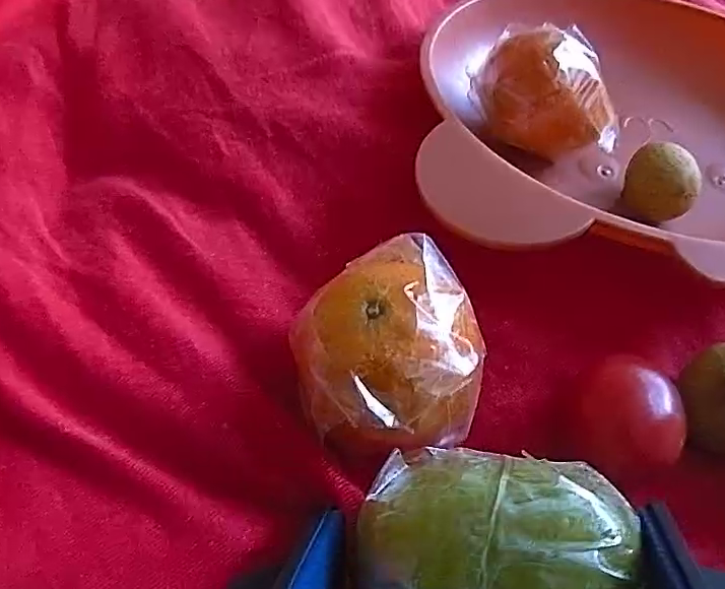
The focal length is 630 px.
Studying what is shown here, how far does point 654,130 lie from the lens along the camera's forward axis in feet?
0.63

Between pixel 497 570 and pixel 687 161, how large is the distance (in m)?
0.13

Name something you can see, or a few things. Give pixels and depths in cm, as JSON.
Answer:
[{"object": "pink plate", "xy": [689, 15], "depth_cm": 20.6}, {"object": "bedspread", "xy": [29, 228], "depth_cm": 16.4}, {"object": "red tomato", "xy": [634, 411], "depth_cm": 12.2}, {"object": "plastic-wrapped green fruit", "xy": [497, 584], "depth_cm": 8.9}, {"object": "small brown fruit", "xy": [659, 183], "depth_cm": 15.9}]

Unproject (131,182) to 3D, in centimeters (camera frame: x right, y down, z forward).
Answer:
(-6.9, -3.4, 17.6)

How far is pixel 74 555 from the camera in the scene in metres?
0.10

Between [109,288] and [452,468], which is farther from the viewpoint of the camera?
[109,288]

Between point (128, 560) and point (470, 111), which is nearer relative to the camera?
point (128, 560)

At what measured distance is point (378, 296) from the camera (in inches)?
4.76

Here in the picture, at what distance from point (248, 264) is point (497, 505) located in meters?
0.09

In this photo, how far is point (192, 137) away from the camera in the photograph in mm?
180

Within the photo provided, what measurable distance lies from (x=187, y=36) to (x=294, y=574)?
0.608 ft

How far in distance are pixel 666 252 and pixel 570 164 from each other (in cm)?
5.3

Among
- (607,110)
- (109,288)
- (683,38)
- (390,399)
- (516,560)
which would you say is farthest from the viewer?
(683,38)

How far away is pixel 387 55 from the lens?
0.20m

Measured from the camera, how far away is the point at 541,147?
0.565 ft

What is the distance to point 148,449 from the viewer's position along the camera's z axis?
11.6 centimetres

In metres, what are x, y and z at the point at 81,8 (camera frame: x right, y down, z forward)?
(-0.125, -0.123, 0.230)

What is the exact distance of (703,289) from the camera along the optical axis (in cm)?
15.4
